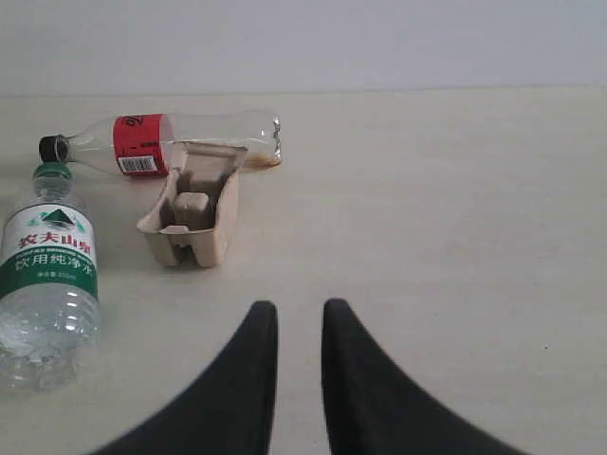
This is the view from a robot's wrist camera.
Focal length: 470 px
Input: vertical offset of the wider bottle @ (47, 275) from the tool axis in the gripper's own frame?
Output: 7.4 centimetres down
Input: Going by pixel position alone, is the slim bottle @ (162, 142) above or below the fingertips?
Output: above
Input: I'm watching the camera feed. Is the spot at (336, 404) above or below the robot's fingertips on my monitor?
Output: below
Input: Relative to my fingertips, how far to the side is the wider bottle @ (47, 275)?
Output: 16.0 centimetres to the left
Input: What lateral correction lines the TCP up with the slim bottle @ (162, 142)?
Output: 13.4 centimetres to the left
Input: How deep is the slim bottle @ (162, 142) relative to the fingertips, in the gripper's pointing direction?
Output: 36.0 centimetres
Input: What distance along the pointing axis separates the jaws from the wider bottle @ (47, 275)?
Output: 16.8 centimetres
